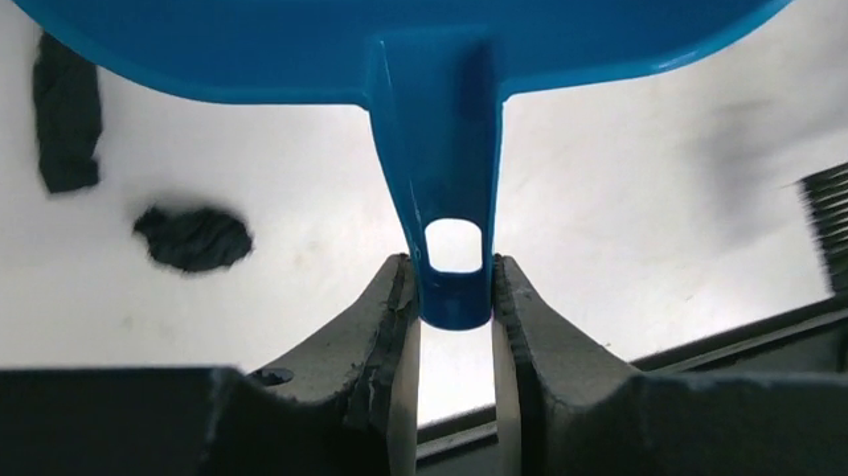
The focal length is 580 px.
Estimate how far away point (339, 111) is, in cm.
31.0
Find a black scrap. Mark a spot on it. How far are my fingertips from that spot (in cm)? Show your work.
Where the fingertips would meet: pixel (459, 269), depth ≈ 14.9 cm
Black scrap: pixel (199, 238), depth ≈ 28.7 cm
Forward = object depth - fingertip depth = 28.7 - 14.9 = 13.8 cm
Right of the fingertips ≈ -13.2 cm
Down from the fingertips ≈ 0.2 cm
Total distance = √(forward² + right² + down²) = √(13.8² + (-13.2)² + 0.2²) = 19.1 cm
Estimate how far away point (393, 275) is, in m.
0.123
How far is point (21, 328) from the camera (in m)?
0.287
